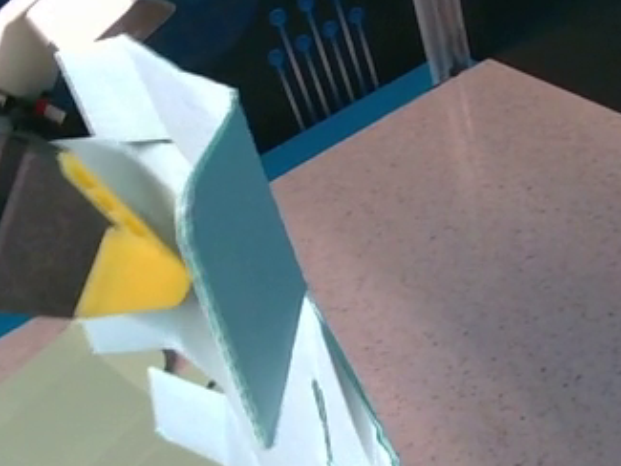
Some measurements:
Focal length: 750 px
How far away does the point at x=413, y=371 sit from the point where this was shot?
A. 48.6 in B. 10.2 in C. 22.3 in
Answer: C
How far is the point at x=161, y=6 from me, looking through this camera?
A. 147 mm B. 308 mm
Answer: B
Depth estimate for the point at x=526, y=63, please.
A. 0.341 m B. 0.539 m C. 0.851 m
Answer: C
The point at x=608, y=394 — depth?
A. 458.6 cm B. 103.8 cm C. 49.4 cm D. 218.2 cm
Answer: C
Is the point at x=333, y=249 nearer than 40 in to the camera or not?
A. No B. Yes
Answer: B
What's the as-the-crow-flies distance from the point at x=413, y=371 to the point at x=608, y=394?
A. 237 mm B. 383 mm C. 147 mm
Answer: C
